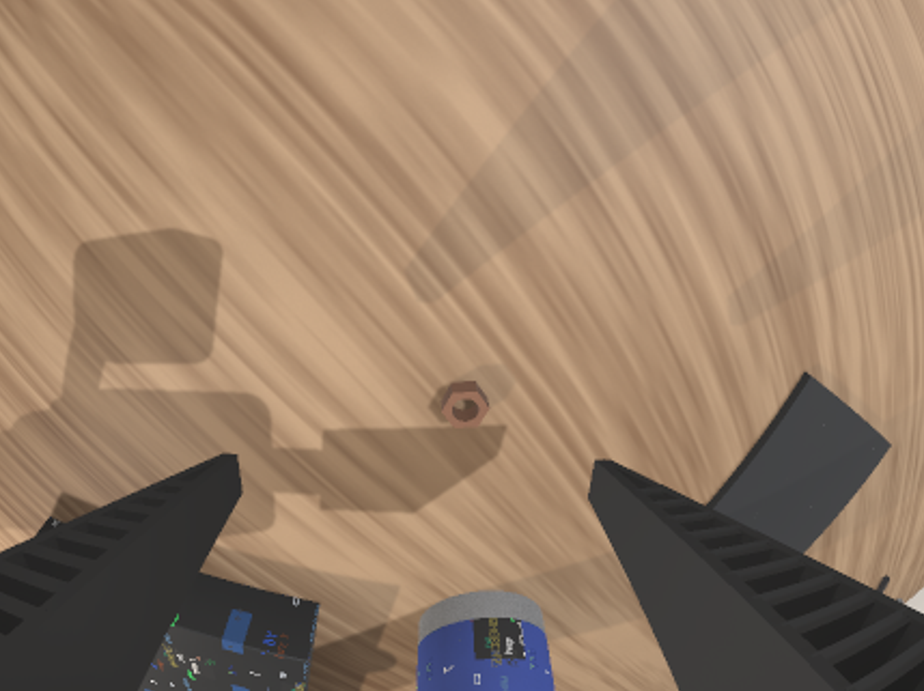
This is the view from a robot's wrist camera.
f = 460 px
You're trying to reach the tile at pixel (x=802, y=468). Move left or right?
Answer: Right!
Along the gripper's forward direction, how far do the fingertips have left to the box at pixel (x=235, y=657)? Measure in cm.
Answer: About 3.6 centimeters.
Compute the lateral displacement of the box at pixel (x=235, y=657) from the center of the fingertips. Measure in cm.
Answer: 8.3 centimeters to the left or so.
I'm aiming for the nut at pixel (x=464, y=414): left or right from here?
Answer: Looks like right.
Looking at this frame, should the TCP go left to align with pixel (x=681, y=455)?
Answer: no
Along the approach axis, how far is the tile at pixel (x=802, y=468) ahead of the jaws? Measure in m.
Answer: It's 0.038 meters.
